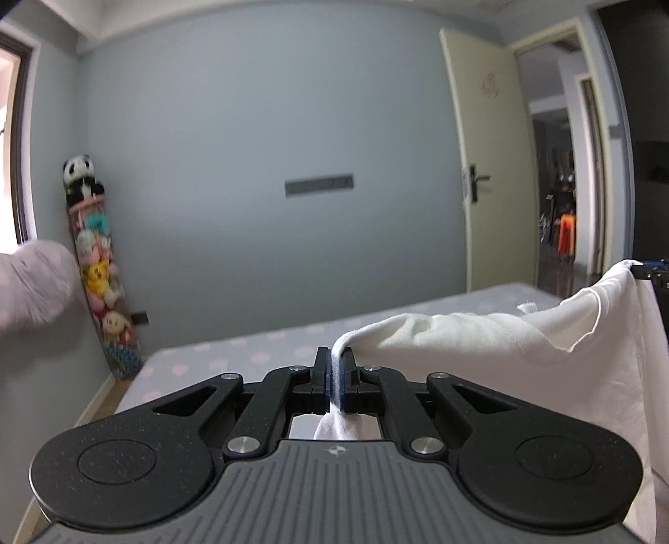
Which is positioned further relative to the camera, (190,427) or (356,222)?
(356,222)

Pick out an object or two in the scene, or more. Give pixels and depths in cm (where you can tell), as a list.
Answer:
- bed (234,356): 90.6 cm
- white garment (481,356)
- cream door (485,168): 171.8 cm
- dark vent (320,185): 167.4 cm

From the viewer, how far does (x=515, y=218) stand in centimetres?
182.7

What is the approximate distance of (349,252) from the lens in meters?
1.767

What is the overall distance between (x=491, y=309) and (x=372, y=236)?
2.856ft

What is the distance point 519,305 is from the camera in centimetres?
105.3

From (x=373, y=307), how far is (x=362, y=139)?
99.1 centimetres

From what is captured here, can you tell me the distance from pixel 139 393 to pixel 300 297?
1.155 m

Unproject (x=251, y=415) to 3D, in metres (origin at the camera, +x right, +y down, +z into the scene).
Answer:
(-0.022, 0.035, 0.072)

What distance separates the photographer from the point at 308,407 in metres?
0.094

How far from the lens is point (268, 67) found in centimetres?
145.8

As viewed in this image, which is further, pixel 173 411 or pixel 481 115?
pixel 481 115

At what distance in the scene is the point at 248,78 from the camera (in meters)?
1.459

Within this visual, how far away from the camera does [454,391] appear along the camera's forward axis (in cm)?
8.3

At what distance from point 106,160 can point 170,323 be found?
43.90 inches

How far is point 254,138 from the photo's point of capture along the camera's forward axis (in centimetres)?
155.6

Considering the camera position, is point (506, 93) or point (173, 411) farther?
point (506, 93)

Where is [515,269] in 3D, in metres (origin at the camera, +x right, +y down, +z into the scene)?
(1.251, -0.062, 1.909)
